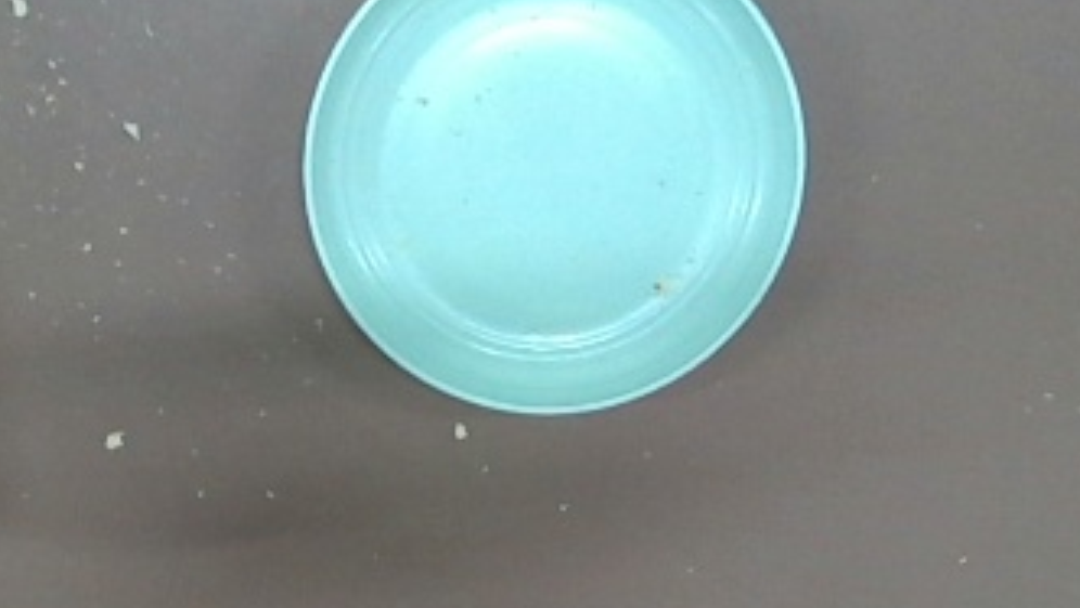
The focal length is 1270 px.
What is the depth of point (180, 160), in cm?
52.2
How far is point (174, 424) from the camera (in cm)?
55.2
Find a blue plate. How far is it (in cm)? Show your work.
Pixel: (551, 151)
Opposite edges: (307, 162), (801, 162)
Size in pixels = 801 − 307 = 494 px
Real size ≈ 19.7 cm
Distance from the camera = focal length × real size / size in pixels = 1270 × 19.7 / 494 = 50.6 cm
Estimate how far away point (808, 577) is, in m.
0.57
